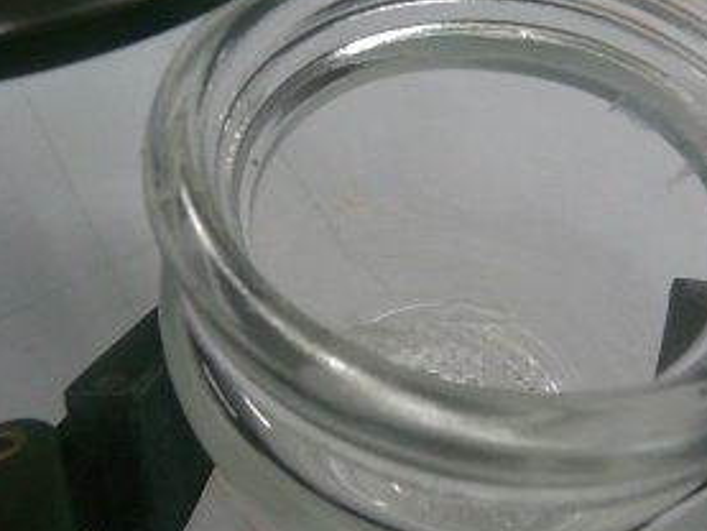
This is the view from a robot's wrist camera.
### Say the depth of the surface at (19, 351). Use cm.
23.4 centimetres

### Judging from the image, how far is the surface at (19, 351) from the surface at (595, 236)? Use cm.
24.2 centimetres

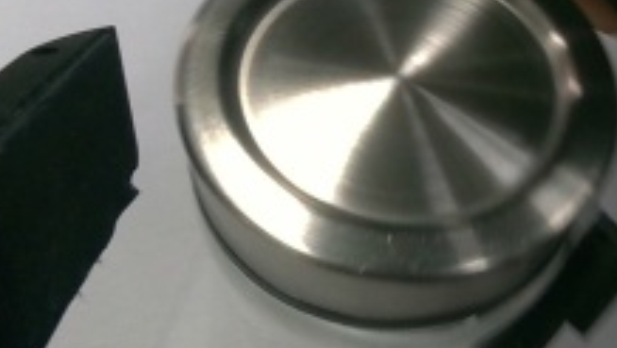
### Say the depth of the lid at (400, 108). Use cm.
11.7 centimetres

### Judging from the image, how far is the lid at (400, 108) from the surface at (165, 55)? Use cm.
19.1 centimetres

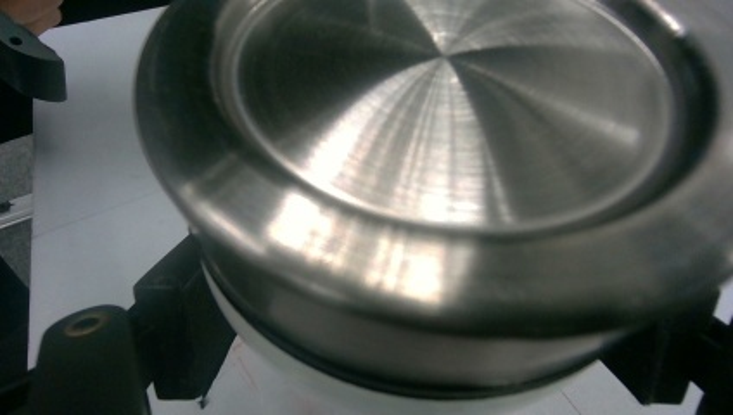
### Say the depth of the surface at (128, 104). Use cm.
28.1 centimetres

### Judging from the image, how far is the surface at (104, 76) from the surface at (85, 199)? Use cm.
13.3 centimetres

